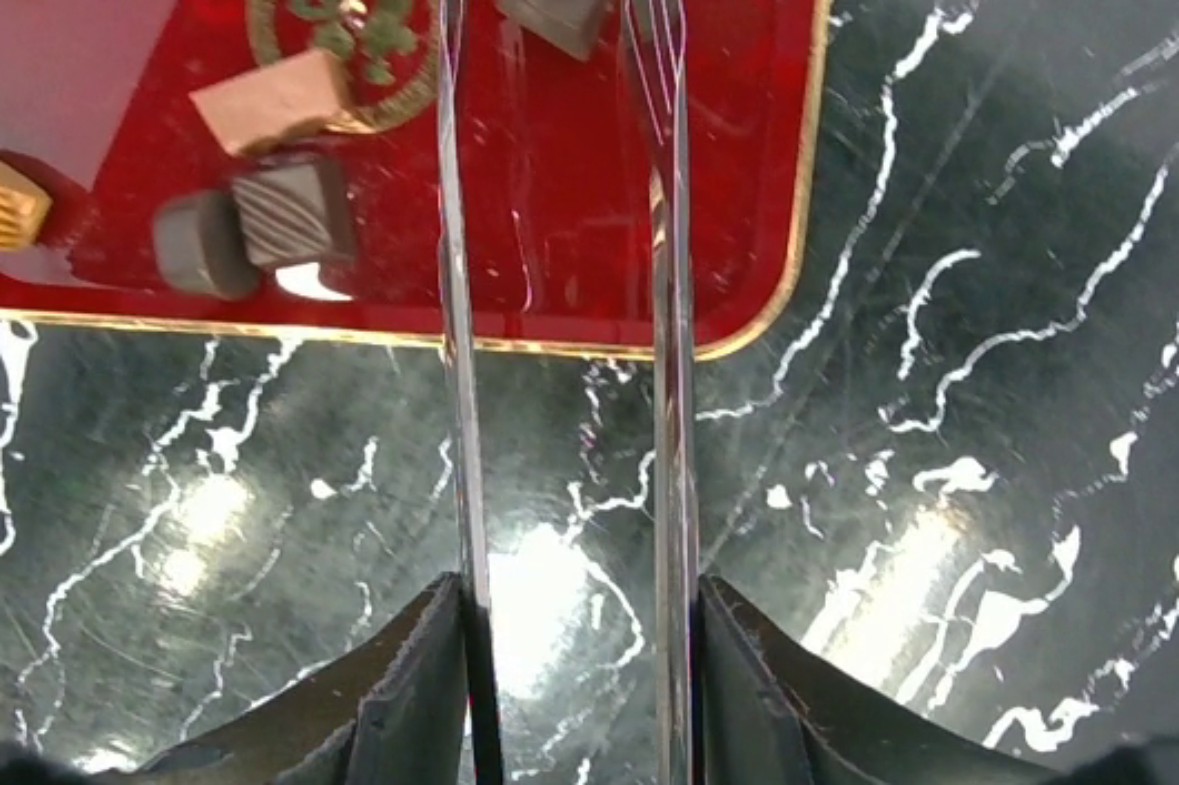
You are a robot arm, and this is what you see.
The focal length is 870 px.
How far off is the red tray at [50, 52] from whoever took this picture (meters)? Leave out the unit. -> 0.229
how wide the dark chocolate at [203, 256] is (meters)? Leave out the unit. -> 0.022
